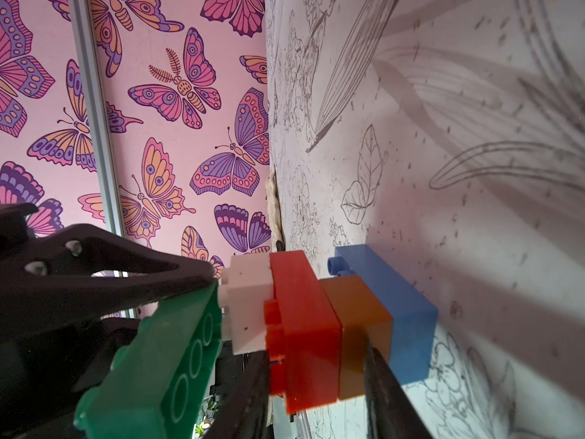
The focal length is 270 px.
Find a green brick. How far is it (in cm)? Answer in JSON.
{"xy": [135, 415], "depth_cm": 7.1}
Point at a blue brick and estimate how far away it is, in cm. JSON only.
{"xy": [413, 312], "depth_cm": 10.0}
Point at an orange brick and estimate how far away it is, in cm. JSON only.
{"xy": [366, 320], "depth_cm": 9.6}
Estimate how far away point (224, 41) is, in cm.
64.7
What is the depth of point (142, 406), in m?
0.071
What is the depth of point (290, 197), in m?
0.398
